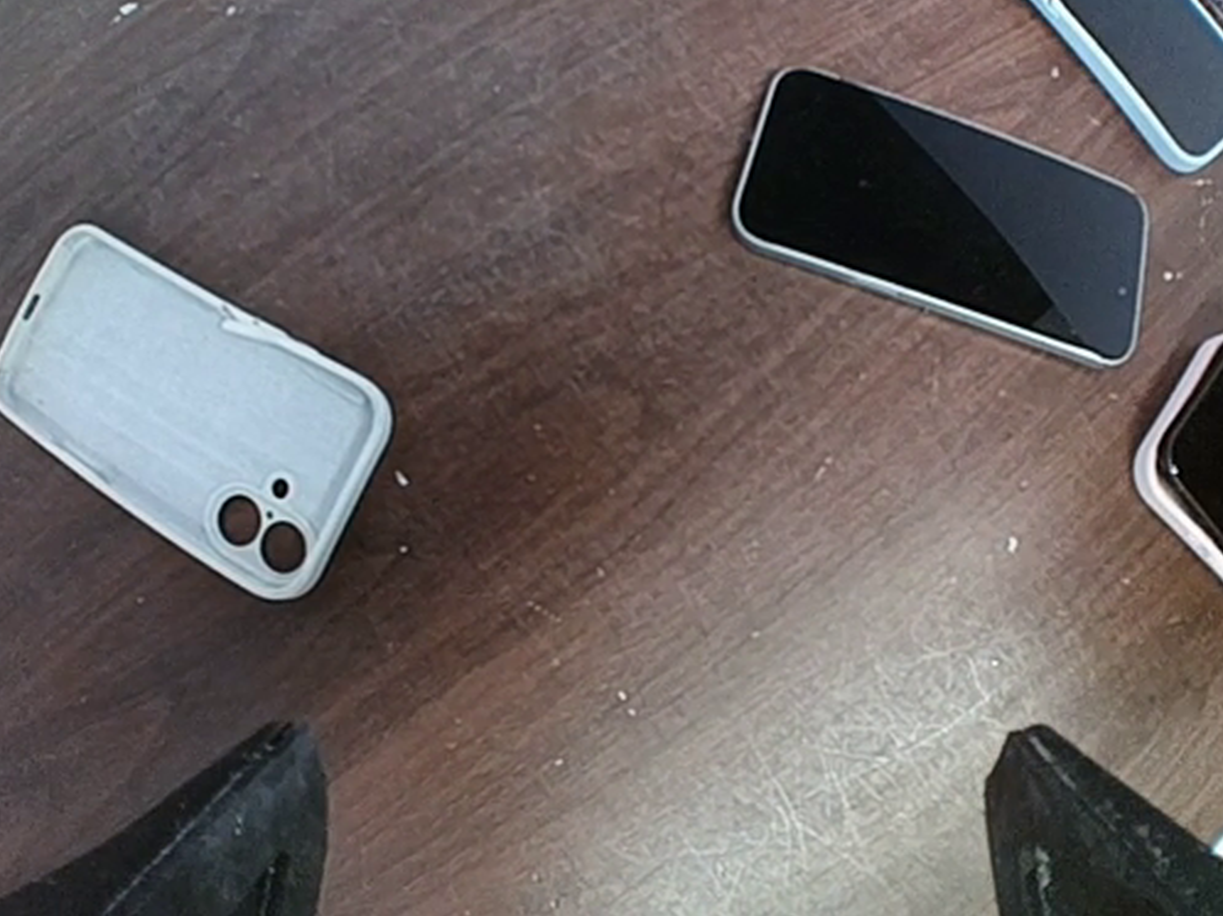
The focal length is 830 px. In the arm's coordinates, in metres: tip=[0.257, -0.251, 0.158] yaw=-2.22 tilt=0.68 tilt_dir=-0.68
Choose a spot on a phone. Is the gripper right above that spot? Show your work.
Phone: pixel (870, 190)
Going straight down, the gripper lands at: (646, 662)
Offset right in the picture: about 0.073 m
Offset up in the picture: about 0.149 m
Picture right, in the arm's axes = (cos(yaw), sin(yaw)) = (cos(-2.22), sin(-2.22)) = (-0.605, -0.797)
Picture up, in the arm's axes = (-sin(yaw), cos(yaw)) = (0.797, -0.605)
Move = offset right * picture right + offset up * picture up = 0.073 * (-0.605, -0.797) + 0.149 * (0.797, -0.605) = (0.075, -0.148) m
Target = tip + move = (0.257, -0.251) + (0.075, -0.148) = (0.332, -0.399) m
Length of the move = sqrt(0.075^2 + (-0.148)^2) = 0.166 m
Lined up (within 0.02 m)? 0.166 >= 0.02, so no
